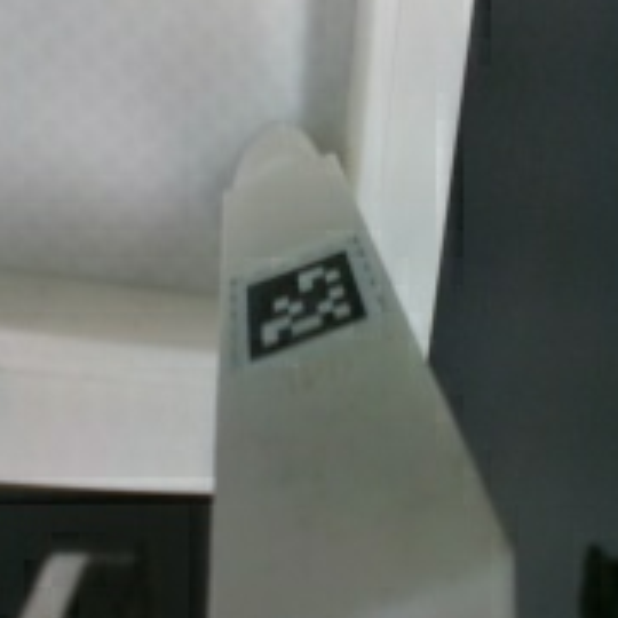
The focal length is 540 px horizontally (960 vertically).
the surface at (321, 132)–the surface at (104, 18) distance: 0.07 meters.
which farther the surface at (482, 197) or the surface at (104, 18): The surface at (482, 197).
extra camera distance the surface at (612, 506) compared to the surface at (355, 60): 0.06 meters.
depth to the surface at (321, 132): 0.18 meters.
